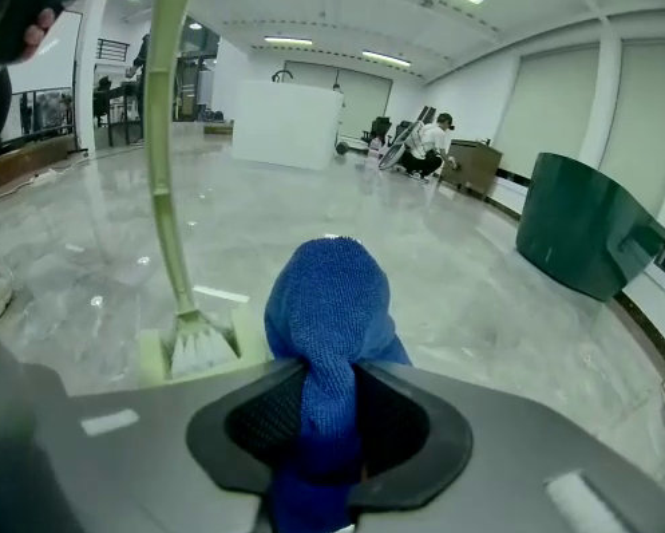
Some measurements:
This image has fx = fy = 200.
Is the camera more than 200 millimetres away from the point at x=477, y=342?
yes
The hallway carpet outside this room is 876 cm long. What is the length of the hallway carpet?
The hallway carpet is 876 cm long.
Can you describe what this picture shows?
A gripper holds a blue cloth in a large bright room with a shiny floor, with a brush on a pole at the left, a dark green container at the right and a person crouching in the background.
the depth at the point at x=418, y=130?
2076 millimetres
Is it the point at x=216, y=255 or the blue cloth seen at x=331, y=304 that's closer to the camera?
the blue cloth seen at x=331, y=304
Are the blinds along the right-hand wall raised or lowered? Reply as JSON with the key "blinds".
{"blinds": "lowered"}
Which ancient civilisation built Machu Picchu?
The Inca
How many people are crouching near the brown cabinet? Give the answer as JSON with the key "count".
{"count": 1}
